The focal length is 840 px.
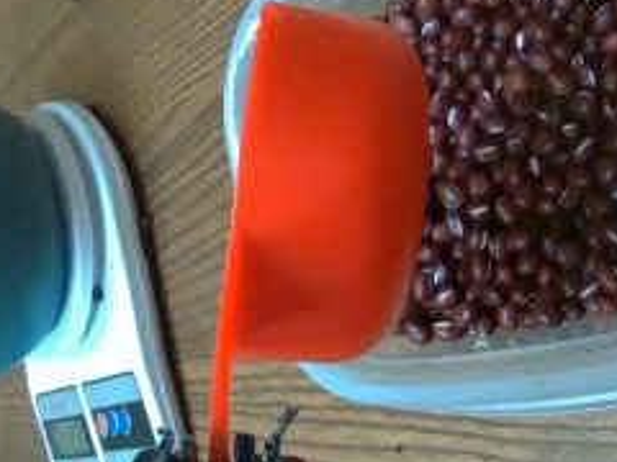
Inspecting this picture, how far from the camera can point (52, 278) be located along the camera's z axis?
40.2cm

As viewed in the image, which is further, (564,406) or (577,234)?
(577,234)

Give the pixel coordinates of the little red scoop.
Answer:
(330,186)

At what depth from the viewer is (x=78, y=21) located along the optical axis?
473mm

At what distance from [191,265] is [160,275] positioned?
0.104ft

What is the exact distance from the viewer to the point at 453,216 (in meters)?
0.214

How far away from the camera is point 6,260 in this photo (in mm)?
376

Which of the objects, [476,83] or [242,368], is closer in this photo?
[476,83]

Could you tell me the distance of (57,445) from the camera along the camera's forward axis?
50.0 centimetres

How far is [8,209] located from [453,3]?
0.807 feet

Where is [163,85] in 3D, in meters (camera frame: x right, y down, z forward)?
(-0.072, -0.072, 0.407)

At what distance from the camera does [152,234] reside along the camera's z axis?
425 millimetres

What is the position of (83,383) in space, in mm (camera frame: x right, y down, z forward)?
(-123, 83, 453)

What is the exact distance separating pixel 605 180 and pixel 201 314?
245mm

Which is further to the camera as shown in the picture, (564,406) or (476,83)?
(476,83)

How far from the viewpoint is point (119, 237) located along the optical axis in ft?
1.350

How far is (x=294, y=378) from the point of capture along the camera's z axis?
348 mm

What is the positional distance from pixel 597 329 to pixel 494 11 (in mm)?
79
